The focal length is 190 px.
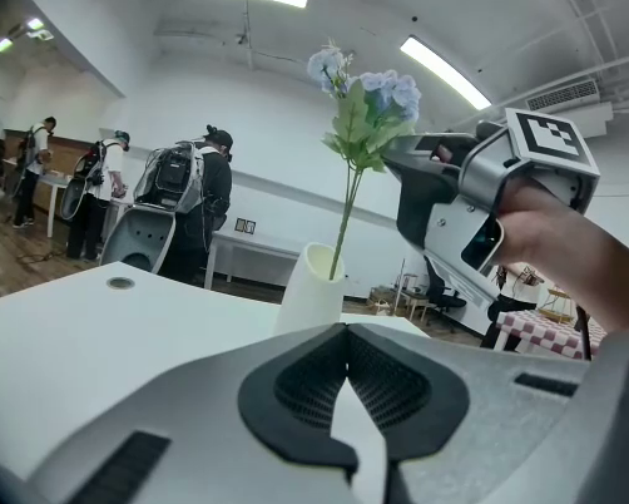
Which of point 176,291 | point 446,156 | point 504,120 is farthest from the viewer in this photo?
point 504,120

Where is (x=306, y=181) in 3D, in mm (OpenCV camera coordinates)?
(-131, -984, 2537)

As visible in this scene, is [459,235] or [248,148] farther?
[248,148]

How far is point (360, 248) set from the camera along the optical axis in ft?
9.37

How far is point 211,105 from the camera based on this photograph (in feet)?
6.94

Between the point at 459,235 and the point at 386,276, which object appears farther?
the point at 386,276

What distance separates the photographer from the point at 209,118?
215.8 centimetres

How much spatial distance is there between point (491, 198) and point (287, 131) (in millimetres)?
2854

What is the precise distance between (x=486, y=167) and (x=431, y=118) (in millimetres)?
3414

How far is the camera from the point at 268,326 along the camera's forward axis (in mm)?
421

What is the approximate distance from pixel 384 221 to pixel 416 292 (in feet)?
4.07

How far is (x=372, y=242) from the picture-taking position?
287.0 centimetres

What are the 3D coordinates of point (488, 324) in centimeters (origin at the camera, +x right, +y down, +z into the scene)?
(252.3, 116.7, 205.0)

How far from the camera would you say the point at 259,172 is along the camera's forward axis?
2427 mm

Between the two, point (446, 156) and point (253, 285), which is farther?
point (253, 285)

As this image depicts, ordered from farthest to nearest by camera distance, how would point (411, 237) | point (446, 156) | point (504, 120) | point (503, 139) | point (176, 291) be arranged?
point (504, 120)
point (176, 291)
point (411, 237)
point (446, 156)
point (503, 139)

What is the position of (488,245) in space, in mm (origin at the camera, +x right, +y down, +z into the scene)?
(111, -2, 92)

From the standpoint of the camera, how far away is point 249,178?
246.4cm

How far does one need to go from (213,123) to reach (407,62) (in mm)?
2698

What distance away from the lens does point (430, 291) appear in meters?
2.59

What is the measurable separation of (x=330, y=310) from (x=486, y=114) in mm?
3343

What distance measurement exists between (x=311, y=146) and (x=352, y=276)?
204.9 cm

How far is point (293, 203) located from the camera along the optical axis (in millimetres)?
2618
